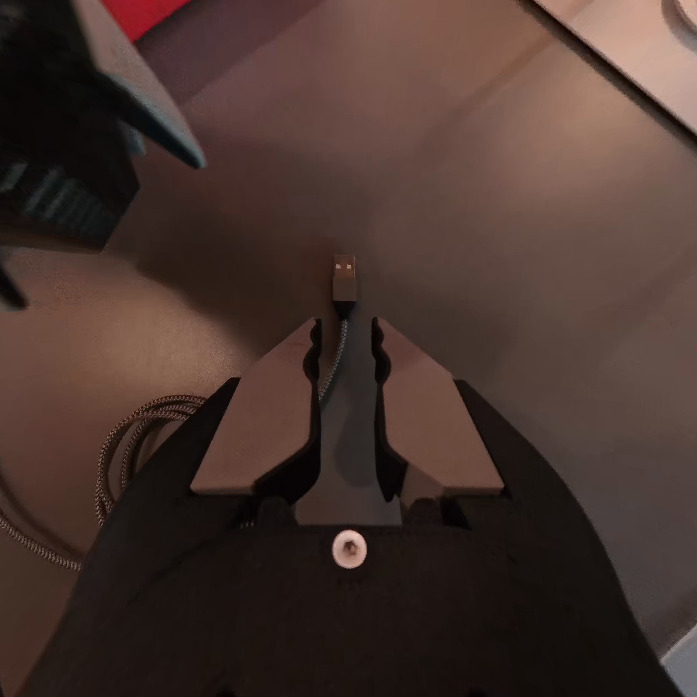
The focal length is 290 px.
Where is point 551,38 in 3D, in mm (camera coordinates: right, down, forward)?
(125, -191, 180)

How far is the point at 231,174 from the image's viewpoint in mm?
184

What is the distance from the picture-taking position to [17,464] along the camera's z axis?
164mm

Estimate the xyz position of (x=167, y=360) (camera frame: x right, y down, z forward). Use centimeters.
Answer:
(-10.4, 0.7, 16.7)

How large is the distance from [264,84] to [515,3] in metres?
0.168

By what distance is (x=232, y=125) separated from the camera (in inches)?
7.47

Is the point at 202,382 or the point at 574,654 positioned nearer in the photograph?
the point at 574,654

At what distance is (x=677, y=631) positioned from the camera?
0.413 ft

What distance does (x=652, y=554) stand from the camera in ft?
0.432

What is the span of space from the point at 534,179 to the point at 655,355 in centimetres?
11.2

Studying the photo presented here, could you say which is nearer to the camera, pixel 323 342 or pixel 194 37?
pixel 323 342

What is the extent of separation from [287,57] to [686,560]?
351 millimetres

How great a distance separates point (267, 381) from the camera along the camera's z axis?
9.3 centimetres

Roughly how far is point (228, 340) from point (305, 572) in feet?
0.460

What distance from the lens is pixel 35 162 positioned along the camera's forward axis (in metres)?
0.081

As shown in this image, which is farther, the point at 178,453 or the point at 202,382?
the point at 202,382

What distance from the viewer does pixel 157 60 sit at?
0.203 meters

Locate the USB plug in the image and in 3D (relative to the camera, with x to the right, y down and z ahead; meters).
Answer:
[344, 281], at (-0.002, -0.036, 0.157)
